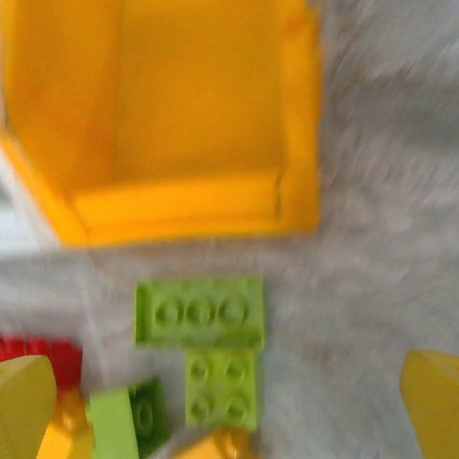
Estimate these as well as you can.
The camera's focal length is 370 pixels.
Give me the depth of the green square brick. 15.9 centimeters
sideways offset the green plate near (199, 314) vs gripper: Left by 1.3 centimeters
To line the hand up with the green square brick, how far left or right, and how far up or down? Left by 0.2 centimeters; down by 5.7 centimeters
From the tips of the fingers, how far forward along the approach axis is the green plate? 7.5 centimeters
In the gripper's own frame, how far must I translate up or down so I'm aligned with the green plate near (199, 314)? Down by 4.1 centimeters
